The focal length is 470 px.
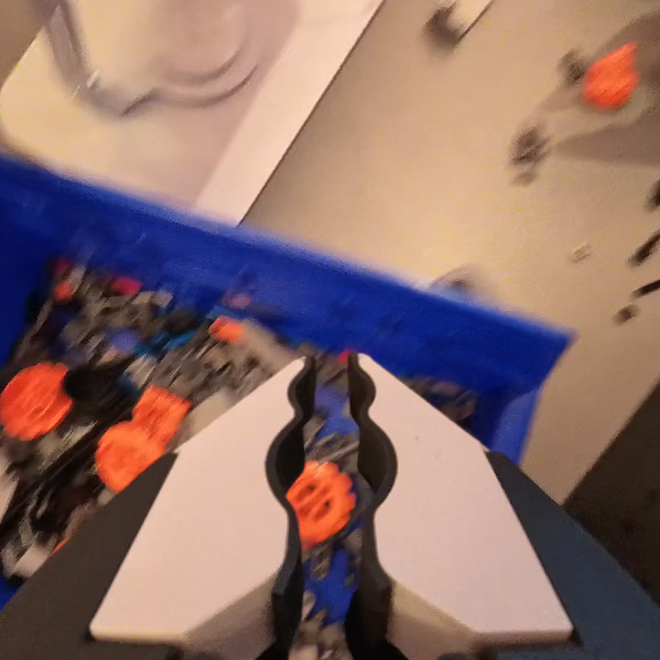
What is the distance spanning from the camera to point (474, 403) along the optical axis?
26.1 centimetres

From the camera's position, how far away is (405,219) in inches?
11.91

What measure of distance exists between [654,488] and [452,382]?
0.397 feet

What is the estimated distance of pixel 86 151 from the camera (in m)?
0.31

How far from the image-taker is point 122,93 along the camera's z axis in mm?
314

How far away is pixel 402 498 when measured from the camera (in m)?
0.08

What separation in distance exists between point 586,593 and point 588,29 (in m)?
0.37

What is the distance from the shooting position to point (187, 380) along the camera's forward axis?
0.26 metres

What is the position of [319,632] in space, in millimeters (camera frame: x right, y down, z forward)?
(-6, 162, 226)

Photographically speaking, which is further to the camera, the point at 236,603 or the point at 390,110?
the point at 390,110

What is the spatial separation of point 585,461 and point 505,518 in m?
0.23

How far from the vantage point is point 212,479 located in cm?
8.4

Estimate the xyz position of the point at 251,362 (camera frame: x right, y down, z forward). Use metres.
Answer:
(-0.044, 0.023, 0.270)

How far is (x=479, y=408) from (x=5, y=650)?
235 mm

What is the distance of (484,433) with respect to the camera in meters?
0.24

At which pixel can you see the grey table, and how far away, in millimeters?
(412, 139), 316 millimeters
